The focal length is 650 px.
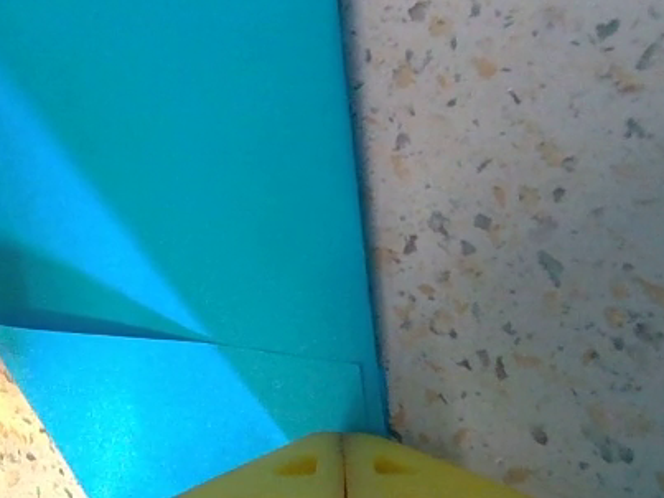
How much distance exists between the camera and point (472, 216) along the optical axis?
8.2 centimetres

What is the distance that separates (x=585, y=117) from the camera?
0.073 m

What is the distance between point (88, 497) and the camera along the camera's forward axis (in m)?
0.132

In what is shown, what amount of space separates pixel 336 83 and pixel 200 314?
1.75 inches

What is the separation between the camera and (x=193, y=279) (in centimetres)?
10.7

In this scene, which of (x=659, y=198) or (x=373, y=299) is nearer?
(x=659, y=198)

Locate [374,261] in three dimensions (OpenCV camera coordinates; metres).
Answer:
(0.006, 0.002, 0.090)

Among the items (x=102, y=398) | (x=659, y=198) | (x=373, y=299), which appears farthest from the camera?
(x=102, y=398)

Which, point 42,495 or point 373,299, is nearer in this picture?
point 373,299

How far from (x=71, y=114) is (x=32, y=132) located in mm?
13

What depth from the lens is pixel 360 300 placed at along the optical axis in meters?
0.090

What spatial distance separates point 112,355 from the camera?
0.394ft

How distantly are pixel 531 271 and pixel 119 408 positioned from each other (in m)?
0.081

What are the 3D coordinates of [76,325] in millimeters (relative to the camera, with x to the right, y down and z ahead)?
(-49, 15, 125)

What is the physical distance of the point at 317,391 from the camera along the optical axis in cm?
9.7

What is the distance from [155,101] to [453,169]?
5.3 centimetres

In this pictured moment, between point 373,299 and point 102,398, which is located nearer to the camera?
point 373,299

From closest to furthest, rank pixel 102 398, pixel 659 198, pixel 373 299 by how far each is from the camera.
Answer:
pixel 659 198 < pixel 373 299 < pixel 102 398

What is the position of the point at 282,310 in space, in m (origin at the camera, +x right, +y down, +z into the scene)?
(-0.007, 0.009, 0.098)

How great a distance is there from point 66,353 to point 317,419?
0.059 m

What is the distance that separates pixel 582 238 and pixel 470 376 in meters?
0.023

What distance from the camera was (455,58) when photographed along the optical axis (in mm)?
80

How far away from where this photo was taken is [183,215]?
10.6cm
